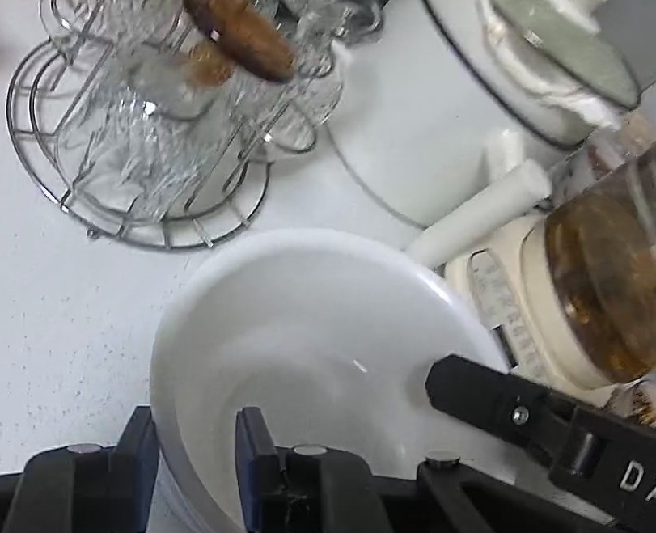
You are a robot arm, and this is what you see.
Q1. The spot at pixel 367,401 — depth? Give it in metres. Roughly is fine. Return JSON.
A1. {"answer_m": 0.22}

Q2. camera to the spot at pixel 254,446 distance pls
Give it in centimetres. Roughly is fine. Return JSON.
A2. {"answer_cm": 12}

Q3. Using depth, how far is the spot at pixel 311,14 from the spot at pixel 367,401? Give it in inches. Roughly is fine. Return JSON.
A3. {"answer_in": 8}

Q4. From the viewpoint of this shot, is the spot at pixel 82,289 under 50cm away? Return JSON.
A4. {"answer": true}

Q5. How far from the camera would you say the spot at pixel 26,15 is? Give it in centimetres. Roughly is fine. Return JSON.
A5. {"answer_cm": 34}

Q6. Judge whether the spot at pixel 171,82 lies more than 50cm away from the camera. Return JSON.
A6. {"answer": false}

